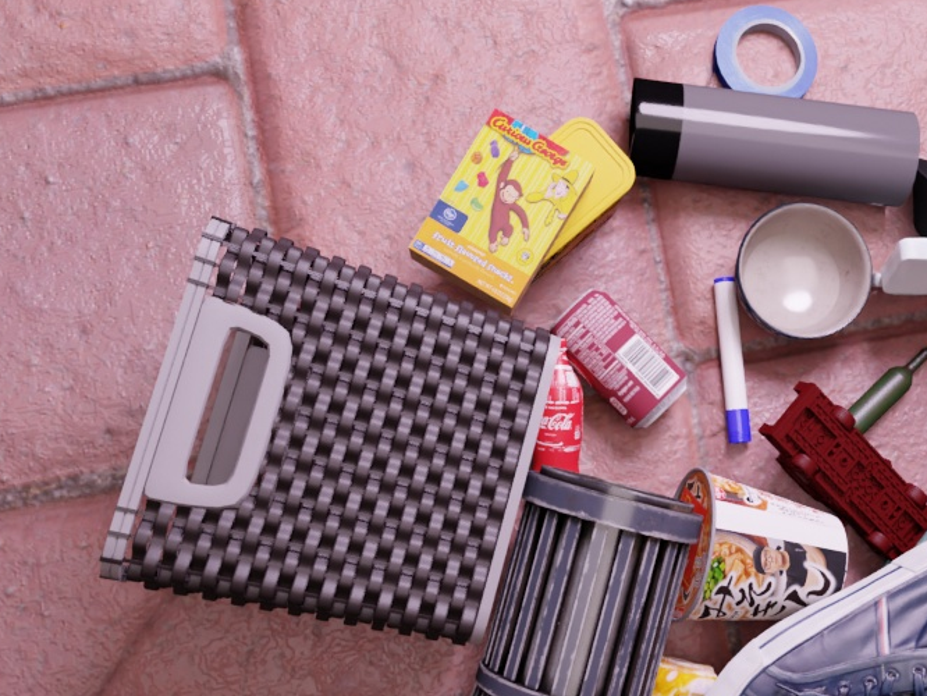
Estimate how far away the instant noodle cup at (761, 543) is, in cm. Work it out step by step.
Edge pixels: (690, 548), (848, 548)
Real size across the view ≈ 12.7 cm
Apparent size = 848 − 690 = 158 px
Focal length ≈ 1280 px
Distance = focal length × real size / apparent size = 1280 × 12.7 / 158 = 102.9 cm
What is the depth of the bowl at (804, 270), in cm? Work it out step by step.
Edge pixels: (735, 272), (873, 272)
Real size across the view ≈ 11.8 cm
Apparent size = 873 − 735 = 138 px
Distance = focal length × real size / apparent size = 1280 × 11.8 / 138 = 109.4 cm
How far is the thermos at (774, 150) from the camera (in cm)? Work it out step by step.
Edge pixels: (629, 126), (919, 163)
Real size across the view ≈ 25.0 cm
Apparent size = √((919 − 629)² + (163 − 126)²) = 292 px
Distance = focal length × real size / apparent size = 1280 × 25.0 / 292 = 109.6 cm
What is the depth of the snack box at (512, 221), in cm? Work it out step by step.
Edge pixels: (545, 136), (461, 281)
Real size across the view ≈ 12.7 cm
Apparent size = √((545 − 461)² + (281 − 136)²) = 168 px
Distance = focal length × real size / apparent size = 1280 × 12.7 / 168 = 96.8 cm
